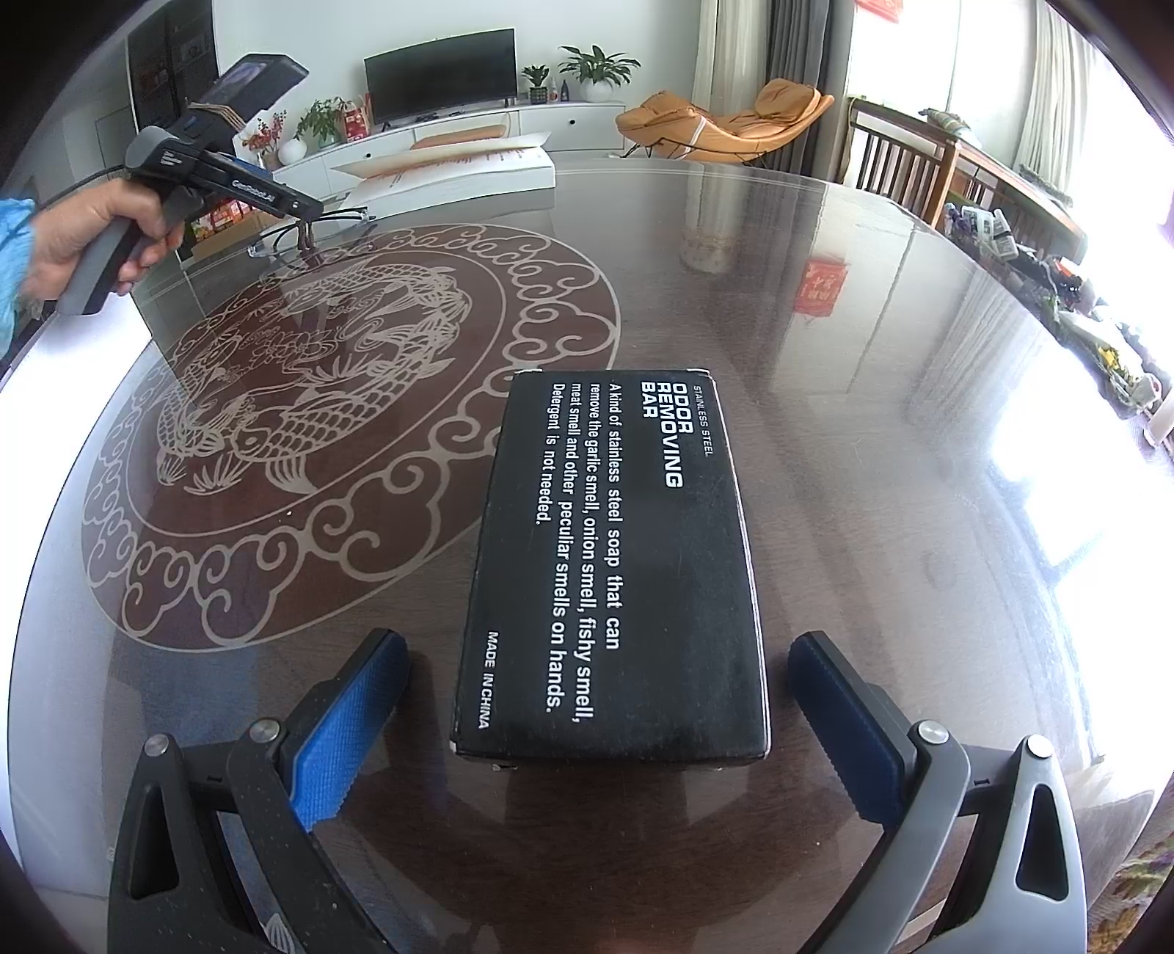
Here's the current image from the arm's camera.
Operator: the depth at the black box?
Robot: Measured from the camera, the black box is 8.1 cm away.
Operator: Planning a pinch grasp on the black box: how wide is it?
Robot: From the image, the width of the black box is estimated at 5.6 cm.
